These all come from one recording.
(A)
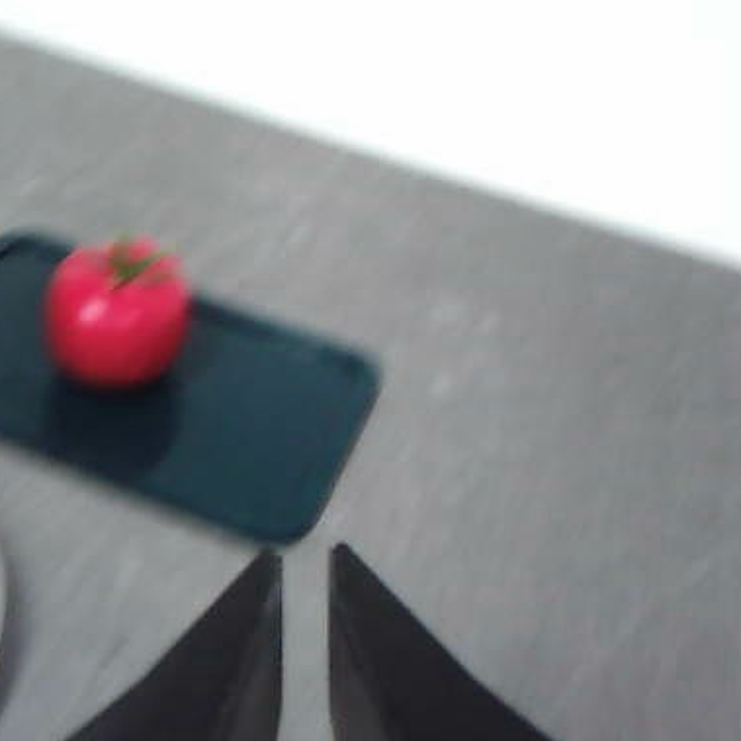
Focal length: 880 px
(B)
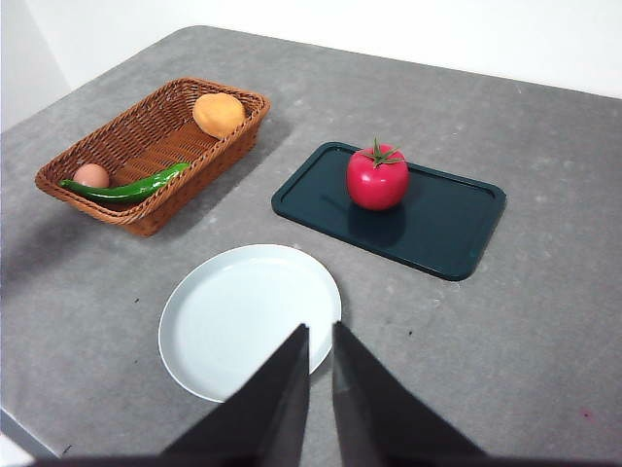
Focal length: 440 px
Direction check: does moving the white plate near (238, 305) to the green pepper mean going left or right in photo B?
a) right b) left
b)
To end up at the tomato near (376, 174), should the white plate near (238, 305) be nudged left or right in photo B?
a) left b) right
b)
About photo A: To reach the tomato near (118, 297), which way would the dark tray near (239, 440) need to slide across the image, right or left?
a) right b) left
b)
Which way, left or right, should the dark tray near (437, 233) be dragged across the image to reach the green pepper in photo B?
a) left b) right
a)
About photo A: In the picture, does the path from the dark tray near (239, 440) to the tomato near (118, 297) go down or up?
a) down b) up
b)
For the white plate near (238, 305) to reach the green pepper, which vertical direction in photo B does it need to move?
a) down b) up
b)
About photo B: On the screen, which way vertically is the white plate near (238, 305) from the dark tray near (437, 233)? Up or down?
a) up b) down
b)
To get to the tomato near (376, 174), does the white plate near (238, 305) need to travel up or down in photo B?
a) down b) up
b)
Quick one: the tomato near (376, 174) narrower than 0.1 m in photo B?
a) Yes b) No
a)
